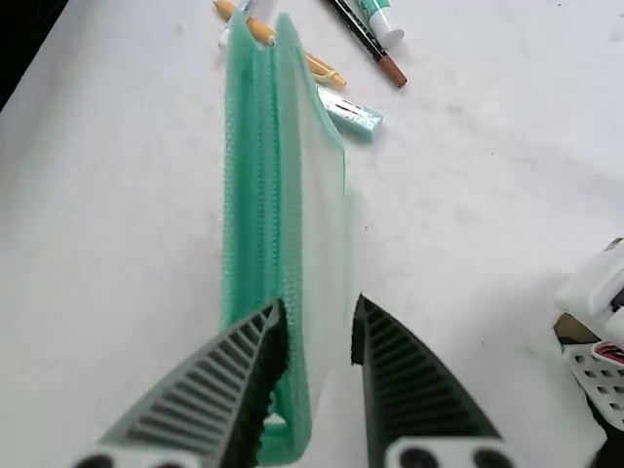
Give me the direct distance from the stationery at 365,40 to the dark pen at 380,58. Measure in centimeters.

Estimated: 1.8 cm.

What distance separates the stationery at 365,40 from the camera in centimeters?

Roughly 31.7 cm.

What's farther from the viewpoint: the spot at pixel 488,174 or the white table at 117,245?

The white table at 117,245 is more distant.

